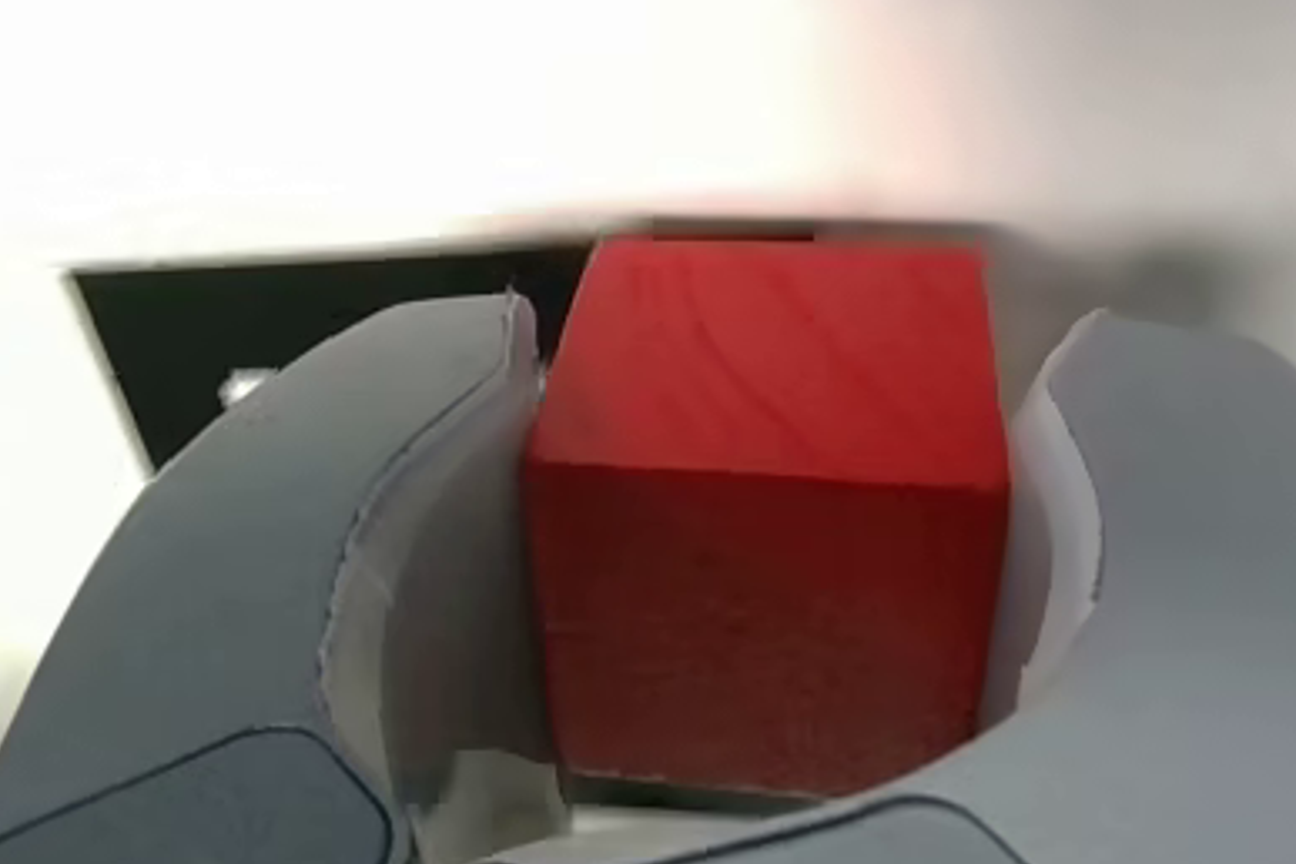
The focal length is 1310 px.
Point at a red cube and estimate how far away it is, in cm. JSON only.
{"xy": [765, 510], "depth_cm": 10.5}
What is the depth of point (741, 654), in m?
0.114
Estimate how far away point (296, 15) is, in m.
0.145
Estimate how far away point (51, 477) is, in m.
0.197
